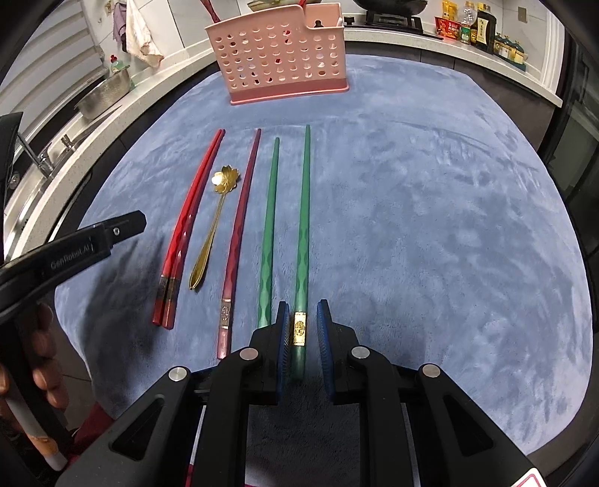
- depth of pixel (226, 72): 25.6 cm
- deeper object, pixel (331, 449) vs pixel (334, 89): pixel (334, 89)
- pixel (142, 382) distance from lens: 12.6 cm
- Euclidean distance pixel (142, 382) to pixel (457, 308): 23.2 cm
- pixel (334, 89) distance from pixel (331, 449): 39.3 cm
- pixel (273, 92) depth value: 28.4 cm
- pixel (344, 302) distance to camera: 13.7 cm
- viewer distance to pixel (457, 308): 12.0 cm
